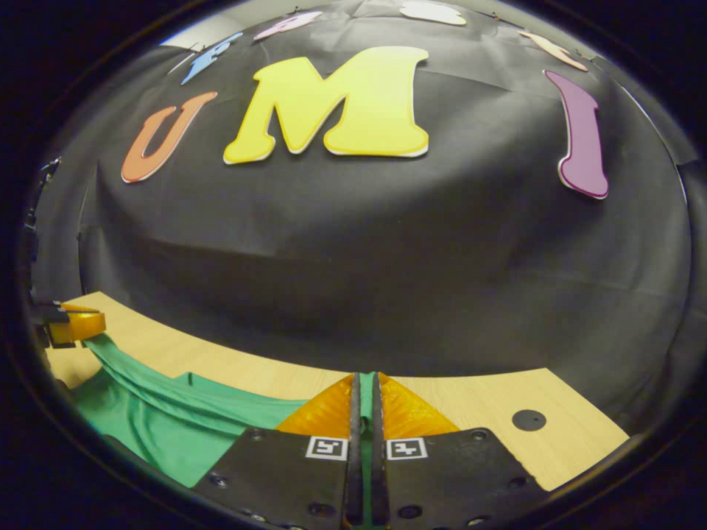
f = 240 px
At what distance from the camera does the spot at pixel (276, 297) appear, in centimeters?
around 33.7 centimetres

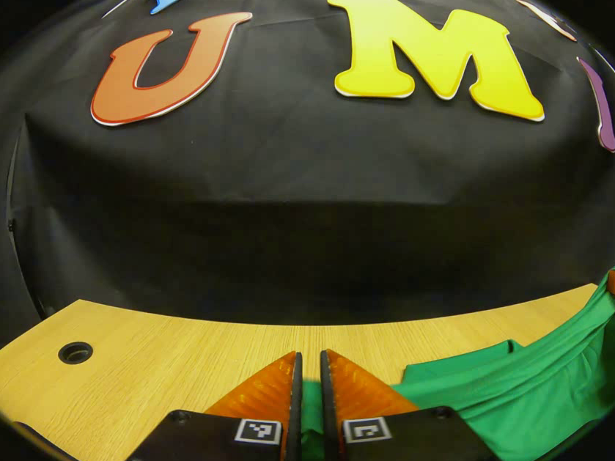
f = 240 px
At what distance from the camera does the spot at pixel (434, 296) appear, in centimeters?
around 25.3 centimetres

